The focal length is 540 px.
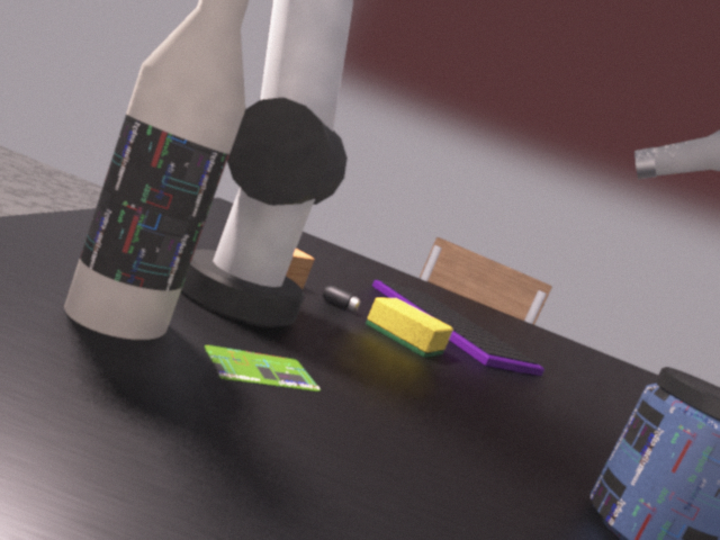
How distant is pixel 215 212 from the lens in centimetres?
108.8

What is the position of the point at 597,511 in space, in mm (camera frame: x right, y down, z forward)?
(182, 184, 412)

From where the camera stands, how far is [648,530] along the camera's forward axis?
0.379m

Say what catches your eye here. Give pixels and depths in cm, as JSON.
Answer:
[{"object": "plug", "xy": [341, 298], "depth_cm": 72.1}, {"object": "sponge", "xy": [410, 326], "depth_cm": 66.8}, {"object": "keyboard", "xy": [465, 332], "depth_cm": 82.1}, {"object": "card", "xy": [260, 369], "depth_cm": 43.1}]

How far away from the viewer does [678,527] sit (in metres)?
0.372

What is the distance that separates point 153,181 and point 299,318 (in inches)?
10.90

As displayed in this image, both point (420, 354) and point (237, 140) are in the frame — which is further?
point (420, 354)

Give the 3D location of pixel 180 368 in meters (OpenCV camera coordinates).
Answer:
(-0.127, 0.069, 0.381)

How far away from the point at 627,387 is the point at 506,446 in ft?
2.124

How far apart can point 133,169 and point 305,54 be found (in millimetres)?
217

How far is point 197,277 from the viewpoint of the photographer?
0.520 metres

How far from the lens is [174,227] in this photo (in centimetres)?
38.4

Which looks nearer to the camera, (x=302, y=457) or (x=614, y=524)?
(x=302, y=457)

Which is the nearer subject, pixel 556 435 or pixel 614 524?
pixel 614 524

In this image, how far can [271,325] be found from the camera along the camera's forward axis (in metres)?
0.536

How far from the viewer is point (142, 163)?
36.6 cm

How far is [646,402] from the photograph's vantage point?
407 millimetres

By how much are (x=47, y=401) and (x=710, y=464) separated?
0.414 meters
